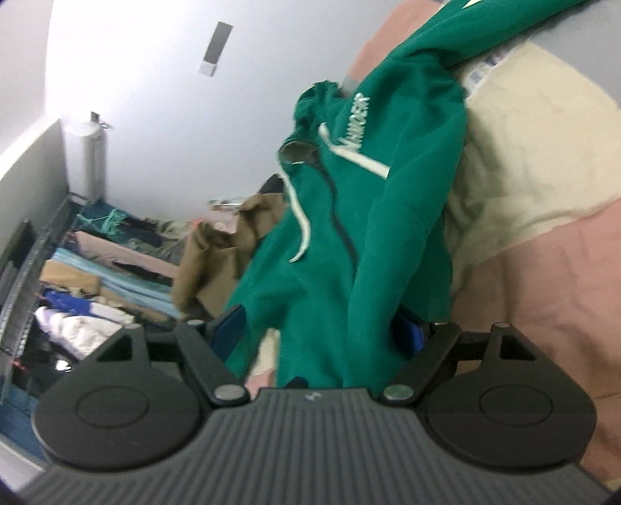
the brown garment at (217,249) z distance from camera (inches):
29.6
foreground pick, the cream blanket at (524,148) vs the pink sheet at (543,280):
pink sheet
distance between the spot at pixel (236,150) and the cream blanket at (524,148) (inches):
74.2
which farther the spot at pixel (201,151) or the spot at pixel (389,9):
spot at pixel (201,151)
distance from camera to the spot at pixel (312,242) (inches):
18.3
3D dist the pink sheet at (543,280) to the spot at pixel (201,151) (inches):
80.3
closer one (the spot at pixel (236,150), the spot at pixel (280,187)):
spot at pixel (280,187)
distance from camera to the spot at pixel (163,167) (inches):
74.7
